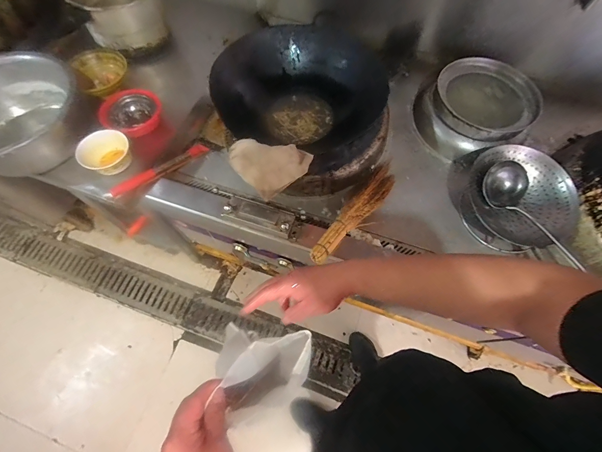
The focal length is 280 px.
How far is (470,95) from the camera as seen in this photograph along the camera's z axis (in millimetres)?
984

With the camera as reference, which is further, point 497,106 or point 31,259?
point 31,259

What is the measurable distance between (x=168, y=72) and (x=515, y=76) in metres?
1.227

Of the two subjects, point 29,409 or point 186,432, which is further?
point 29,409

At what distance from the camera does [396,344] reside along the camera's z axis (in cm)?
135.7

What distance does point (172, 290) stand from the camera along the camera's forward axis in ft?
5.005

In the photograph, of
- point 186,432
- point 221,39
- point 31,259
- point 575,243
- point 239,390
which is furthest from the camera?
point 31,259

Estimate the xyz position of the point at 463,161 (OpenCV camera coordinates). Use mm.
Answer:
(523, -208, 921)

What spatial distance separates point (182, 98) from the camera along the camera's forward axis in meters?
1.056

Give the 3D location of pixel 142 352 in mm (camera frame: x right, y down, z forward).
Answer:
(-776, 622, 1395)

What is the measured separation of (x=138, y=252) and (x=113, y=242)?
150mm

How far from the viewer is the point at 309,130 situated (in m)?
0.868

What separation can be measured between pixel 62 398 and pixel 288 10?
2.018 m

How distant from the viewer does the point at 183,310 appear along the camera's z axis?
1.487 m

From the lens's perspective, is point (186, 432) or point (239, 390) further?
point (239, 390)

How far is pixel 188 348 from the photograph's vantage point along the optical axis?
4.542 feet

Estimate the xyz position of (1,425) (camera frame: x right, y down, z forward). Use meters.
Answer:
(-1.294, 0.863, 1.228)

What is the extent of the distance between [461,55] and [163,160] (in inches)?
43.13

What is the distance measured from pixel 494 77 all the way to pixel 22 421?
2.335 m

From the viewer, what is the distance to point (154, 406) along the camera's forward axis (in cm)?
129.9

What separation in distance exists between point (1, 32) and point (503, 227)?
1.720 metres

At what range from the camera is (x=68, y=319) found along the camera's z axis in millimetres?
1439

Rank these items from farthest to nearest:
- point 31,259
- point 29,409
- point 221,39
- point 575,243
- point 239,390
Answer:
point 31,259, point 29,409, point 221,39, point 575,243, point 239,390
